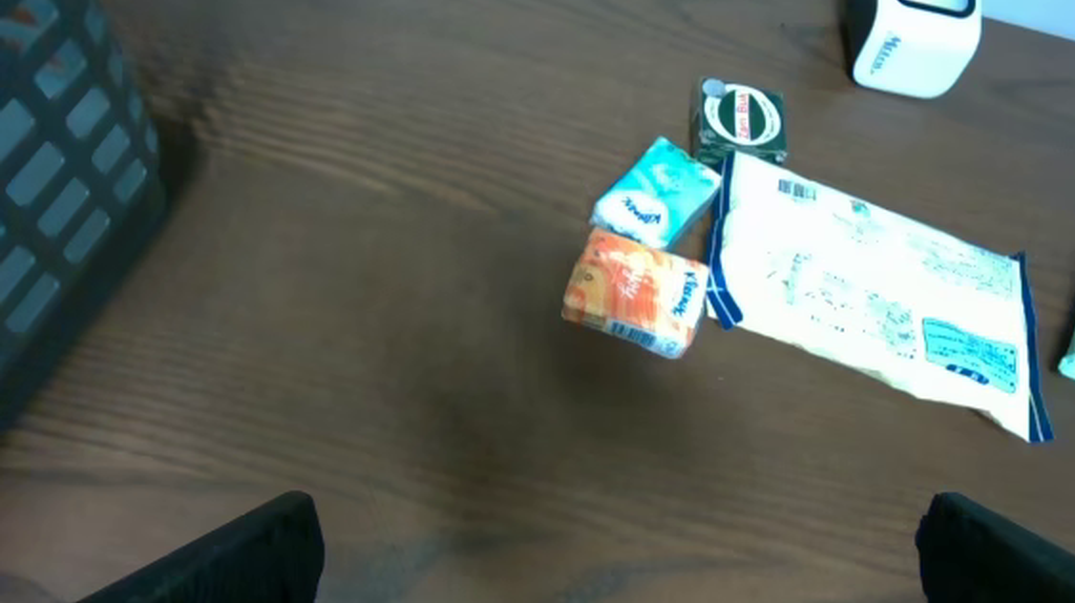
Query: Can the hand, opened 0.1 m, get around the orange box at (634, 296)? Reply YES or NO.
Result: YES
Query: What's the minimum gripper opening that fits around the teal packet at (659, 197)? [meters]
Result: Roughly 0.050 m.
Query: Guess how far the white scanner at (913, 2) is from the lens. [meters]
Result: The white scanner at (913, 2) sits about 0.465 m away.
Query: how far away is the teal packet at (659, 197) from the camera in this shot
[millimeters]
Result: Approximately 373 mm.
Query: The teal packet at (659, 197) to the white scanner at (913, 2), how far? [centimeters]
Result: The distance is about 27.4 cm.
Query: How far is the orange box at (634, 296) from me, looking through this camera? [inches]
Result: Estimated at 13.5 in.
